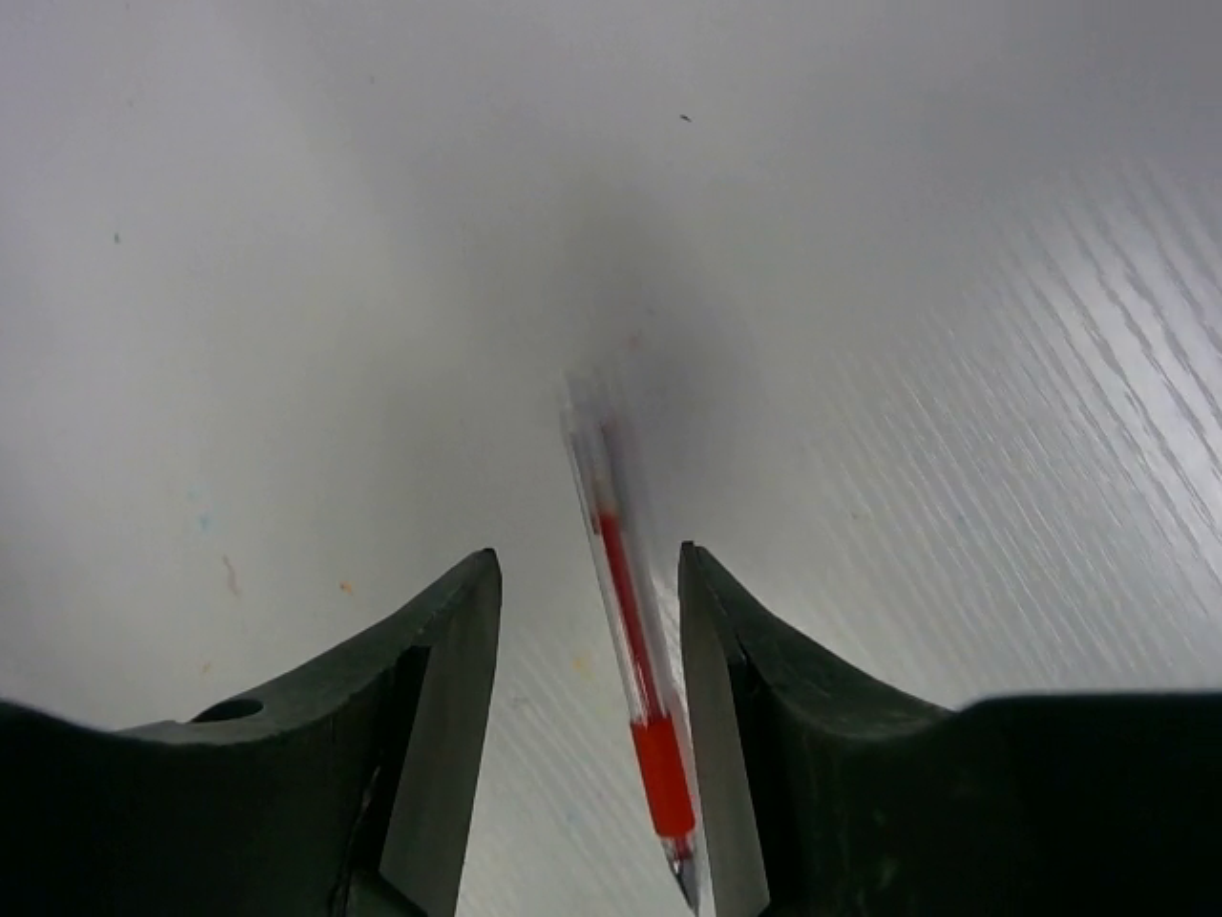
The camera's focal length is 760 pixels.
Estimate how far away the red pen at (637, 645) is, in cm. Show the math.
Actual size ≈ 1.2 cm
Edge pixels: (616, 650), (663, 640)
Size in pixels = √((663 − 616)² + (650 − 640)²) = 48 px
Depth = focal length × actual size / size in pixels = 760 × 1.2 / 48 = 19.0 cm
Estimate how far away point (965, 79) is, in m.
0.138
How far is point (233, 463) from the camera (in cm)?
21.4
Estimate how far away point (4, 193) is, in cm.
22.1
